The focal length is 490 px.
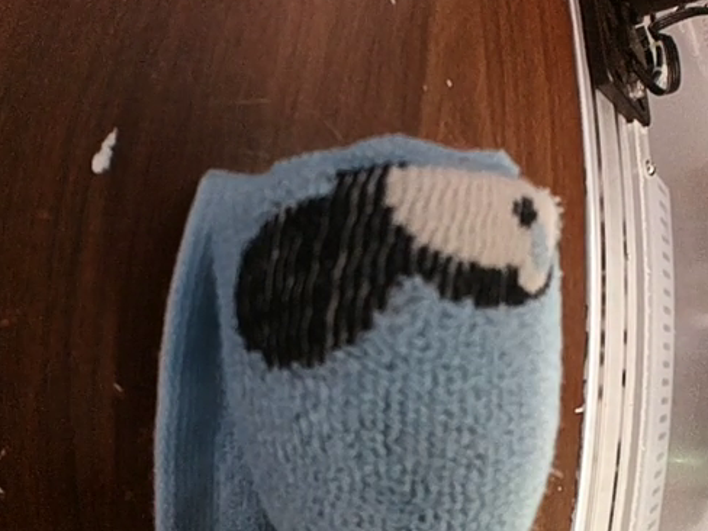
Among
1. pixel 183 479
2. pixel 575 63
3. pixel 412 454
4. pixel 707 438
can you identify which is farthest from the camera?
pixel 707 438

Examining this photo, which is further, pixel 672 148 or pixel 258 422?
pixel 672 148

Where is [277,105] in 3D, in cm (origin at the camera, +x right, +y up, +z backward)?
(-1.7, 3.5, -10.3)

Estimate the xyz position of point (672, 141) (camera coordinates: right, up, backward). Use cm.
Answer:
(23.7, 9.8, -30.6)

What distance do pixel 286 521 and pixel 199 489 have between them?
2.6 cm

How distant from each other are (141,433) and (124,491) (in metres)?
0.011

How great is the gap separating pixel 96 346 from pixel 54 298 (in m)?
0.011

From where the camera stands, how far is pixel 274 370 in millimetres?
58

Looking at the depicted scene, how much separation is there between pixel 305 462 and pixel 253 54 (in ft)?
0.276

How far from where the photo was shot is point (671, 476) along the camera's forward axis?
0.257m

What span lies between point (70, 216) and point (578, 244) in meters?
0.178

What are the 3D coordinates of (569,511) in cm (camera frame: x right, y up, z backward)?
(8.7, -10.1, -16.9)

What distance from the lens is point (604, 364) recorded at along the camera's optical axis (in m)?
0.194

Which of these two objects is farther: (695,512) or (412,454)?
(695,512)

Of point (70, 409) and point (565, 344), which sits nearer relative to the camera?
point (70, 409)

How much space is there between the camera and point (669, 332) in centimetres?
25.6

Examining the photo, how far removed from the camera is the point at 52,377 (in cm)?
7.0

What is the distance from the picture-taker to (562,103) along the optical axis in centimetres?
19.0

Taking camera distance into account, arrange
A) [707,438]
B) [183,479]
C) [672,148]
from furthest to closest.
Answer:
[707,438] → [672,148] → [183,479]

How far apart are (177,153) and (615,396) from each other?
20.9cm

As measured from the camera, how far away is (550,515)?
0.159 m

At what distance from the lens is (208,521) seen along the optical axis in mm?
76

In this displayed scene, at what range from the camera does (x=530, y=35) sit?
0.591 feet
